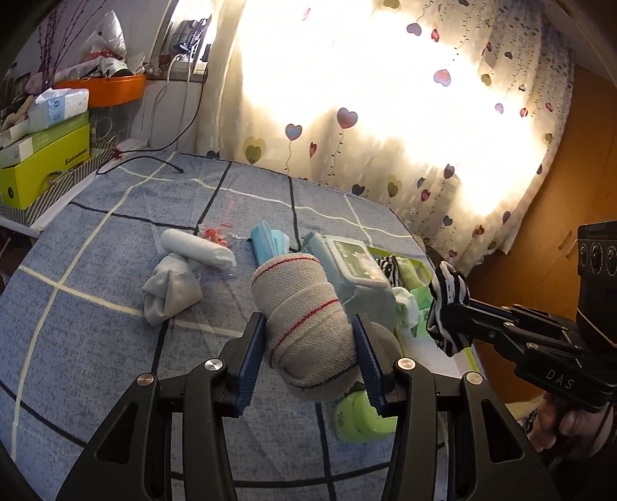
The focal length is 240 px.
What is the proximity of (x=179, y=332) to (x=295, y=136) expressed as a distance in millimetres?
529

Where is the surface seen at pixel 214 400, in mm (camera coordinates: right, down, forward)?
(-30, 46, 63)

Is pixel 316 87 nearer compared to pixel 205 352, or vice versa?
pixel 205 352

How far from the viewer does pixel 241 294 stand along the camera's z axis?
279mm

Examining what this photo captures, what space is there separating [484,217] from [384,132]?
59.5 centimetres

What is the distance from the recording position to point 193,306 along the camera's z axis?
9.44 inches

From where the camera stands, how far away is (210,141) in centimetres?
51.8

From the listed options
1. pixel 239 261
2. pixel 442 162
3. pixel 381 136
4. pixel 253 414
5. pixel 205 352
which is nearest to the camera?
pixel 253 414

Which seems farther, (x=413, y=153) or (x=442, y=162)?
(x=442, y=162)

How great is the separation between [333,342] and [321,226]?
37.4 centimetres

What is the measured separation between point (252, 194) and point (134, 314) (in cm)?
34.7

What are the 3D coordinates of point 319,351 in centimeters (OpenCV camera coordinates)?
(0.6, 4.1, 9.9)

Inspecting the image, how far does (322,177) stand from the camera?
0.727 m

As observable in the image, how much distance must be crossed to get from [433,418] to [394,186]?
31.57 inches

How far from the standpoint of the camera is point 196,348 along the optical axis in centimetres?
20.7

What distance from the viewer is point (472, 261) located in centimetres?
89.7

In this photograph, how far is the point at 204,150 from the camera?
53.0 centimetres

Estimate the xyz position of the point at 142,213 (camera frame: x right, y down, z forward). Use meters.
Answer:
(-0.262, -0.072, 0.308)

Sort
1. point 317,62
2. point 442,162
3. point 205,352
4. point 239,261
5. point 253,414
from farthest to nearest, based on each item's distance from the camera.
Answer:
point 442,162
point 317,62
point 239,261
point 205,352
point 253,414

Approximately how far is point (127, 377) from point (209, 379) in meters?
0.171

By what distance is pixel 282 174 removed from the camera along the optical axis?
59.3 centimetres

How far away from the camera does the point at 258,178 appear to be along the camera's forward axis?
0.531 m

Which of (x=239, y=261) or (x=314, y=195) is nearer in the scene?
(x=239, y=261)
